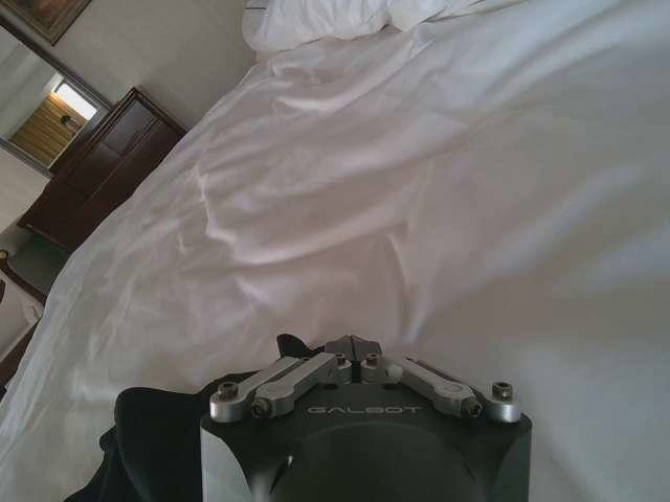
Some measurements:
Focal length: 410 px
Does the white sheet at column 419, row 188 appear closer to the camera than the point at column 498, row 485 in this picture? Reply YES or NO. Answer: NO
Does the point at column 406, row 33 appear closer to the camera than the point at column 46, row 357 in this picture? Reply YES or NO. Answer: YES
Does the point at column 367, row 486 appear closer to the camera than the point at column 220, row 108 in this picture? Reply YES or NO. Answer: YES
Does the point at column 475, row 82 appear closer to the camera than the point at column 487, row 336 in this picture? Reply YES or NO. Answer: NO
The point at column 475, row 82 and the white sheet at column 419, row 188: distance? Round it. Answer: approximately 4 in
